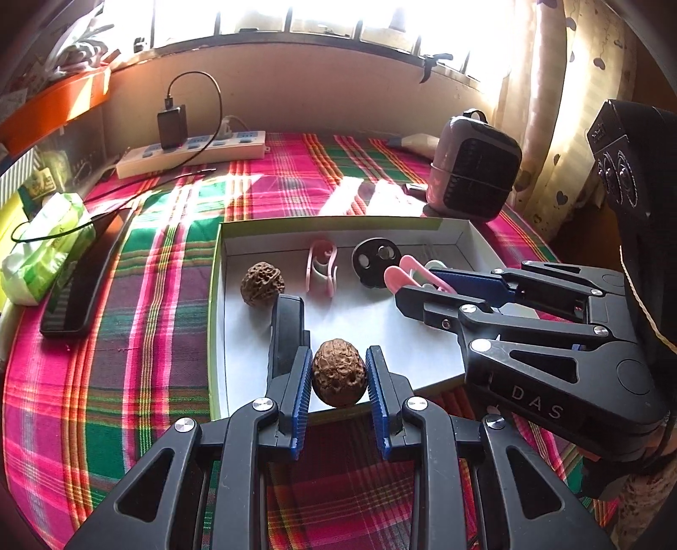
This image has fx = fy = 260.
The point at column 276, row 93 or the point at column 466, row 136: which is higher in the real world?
The point at column 466, row 136.
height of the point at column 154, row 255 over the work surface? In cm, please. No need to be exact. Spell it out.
Zero centimetres.
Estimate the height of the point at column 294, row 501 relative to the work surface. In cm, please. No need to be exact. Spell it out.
Zero centimetres.
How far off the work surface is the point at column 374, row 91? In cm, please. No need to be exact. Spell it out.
Eleven centimetres.
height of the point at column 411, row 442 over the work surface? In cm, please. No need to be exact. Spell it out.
Eight centimetres.
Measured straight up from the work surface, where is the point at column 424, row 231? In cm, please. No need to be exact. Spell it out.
Two centimetres.
